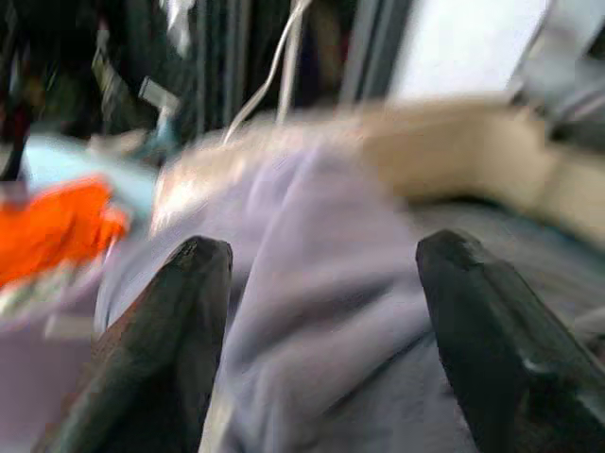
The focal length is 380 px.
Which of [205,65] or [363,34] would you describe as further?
[205,65]

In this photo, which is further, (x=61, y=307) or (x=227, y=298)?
(x=61, y=307)

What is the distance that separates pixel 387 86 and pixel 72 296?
2.072 feet

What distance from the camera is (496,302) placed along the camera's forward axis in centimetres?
6.7

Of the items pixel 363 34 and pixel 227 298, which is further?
pixel 363 34

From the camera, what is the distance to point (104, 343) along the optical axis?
0.062m

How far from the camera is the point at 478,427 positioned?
7.3 cm

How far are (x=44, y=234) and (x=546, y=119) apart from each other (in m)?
0.584

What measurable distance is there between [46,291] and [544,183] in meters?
0.541

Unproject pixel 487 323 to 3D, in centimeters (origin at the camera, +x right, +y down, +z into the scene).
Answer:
(3.3, 1.8, 6.8)

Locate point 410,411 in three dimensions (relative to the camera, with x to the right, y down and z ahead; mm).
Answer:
(26, 46, 93)

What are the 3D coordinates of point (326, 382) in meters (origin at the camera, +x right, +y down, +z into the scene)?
(0.006, 0.038, 0.090)

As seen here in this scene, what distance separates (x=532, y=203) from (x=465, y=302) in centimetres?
32.2

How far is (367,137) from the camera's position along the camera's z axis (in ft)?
0.912

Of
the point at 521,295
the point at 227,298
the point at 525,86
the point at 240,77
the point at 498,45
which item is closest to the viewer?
the point at 521,295

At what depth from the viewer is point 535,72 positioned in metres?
0.332

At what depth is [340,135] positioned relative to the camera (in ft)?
0.858

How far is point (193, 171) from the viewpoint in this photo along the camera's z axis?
0.266 m

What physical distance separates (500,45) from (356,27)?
0.268 m

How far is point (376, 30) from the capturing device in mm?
685

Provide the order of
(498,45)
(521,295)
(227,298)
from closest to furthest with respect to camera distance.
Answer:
(521,295) < (227,298) < (498,45)

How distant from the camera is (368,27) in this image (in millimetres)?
686

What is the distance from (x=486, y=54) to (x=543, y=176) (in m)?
0.314
